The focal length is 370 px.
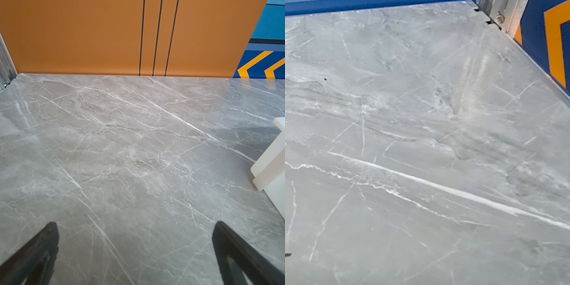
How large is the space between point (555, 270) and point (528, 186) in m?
0.06

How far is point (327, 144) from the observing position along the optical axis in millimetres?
259

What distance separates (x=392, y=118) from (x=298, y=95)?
7.9 centimetres

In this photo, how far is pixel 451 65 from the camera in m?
0.36

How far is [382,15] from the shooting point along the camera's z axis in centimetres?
41.0

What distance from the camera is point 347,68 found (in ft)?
1.09

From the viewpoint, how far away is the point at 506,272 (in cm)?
21.7

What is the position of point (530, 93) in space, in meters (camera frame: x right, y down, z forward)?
(0.075, -0.036, 0.344)

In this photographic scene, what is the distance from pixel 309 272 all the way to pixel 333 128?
114 millimetres

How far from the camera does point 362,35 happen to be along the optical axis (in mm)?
376

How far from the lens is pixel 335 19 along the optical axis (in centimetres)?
39.3

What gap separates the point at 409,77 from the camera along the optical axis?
335 mm

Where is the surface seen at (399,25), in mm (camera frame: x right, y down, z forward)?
(-32, -111, 399)

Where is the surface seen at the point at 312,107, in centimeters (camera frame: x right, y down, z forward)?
(-9.0, -2.7, 28.6)

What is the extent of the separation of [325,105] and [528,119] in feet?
0.50

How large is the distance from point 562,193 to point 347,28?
0.24 meters

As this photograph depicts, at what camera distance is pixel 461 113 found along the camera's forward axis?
0.31 metres
